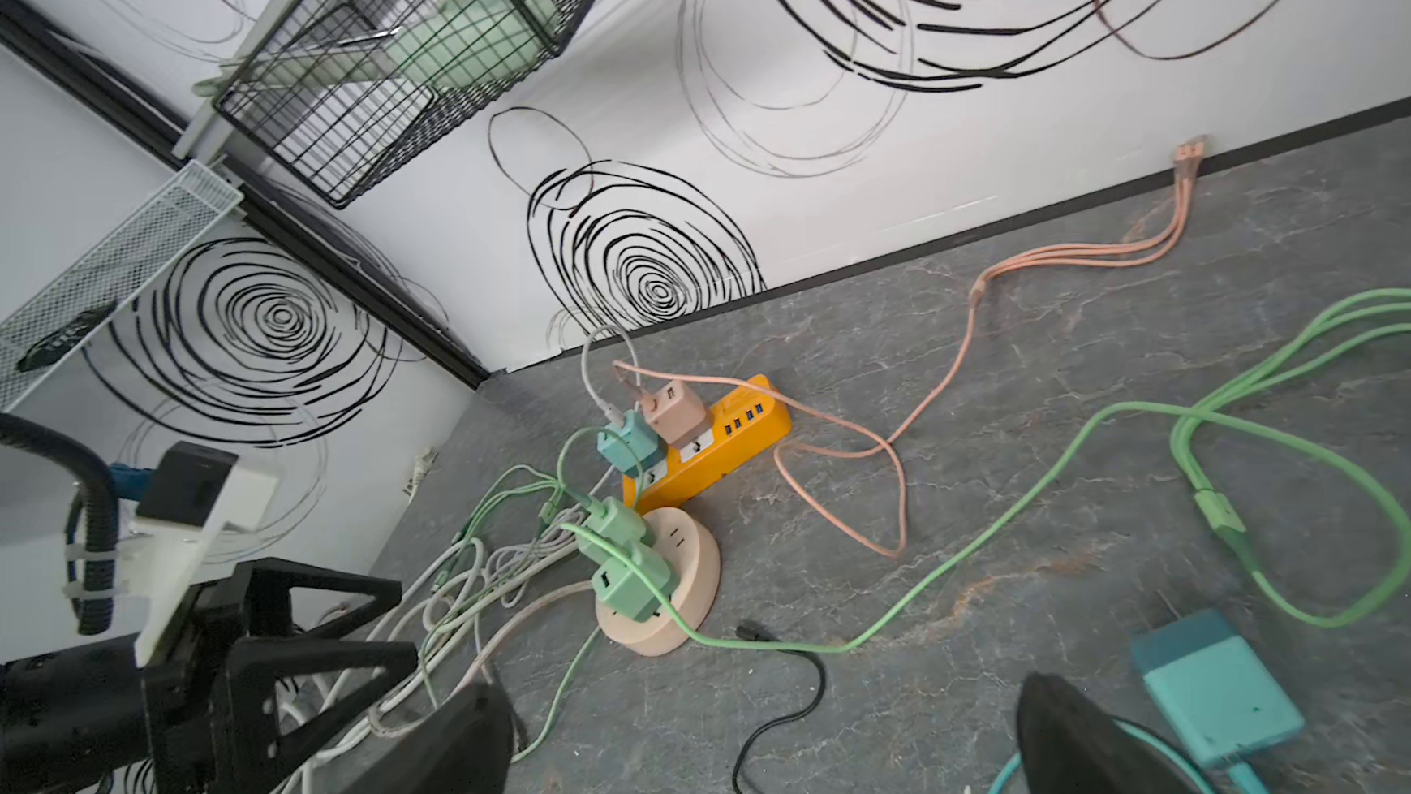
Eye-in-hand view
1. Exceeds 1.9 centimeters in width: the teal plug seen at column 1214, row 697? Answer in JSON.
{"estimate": true}
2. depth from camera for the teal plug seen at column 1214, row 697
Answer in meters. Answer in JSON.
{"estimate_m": 0.220}
